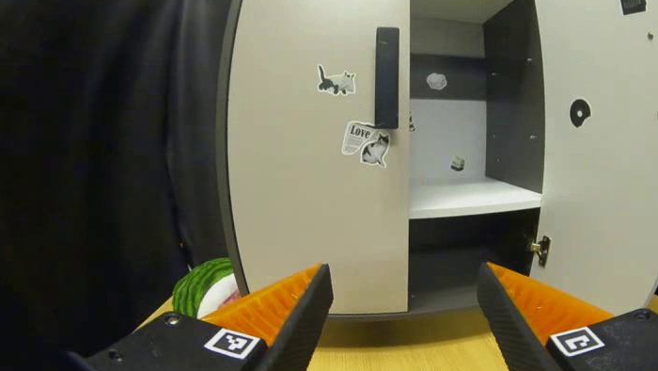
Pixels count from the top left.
From the camera, how far is the spot at pixel <469, 301>? (Unit: centimeters) Estimated at 47.7 cm.
Distance of the spot at pixel <539, 298> from the lens? (Unit: centimeters) Close to 9.5 cm.
For this image, is the camera closer to the spot at pixel <259, 21> or not, when compared with the spot at pixel <426, 13>? yes
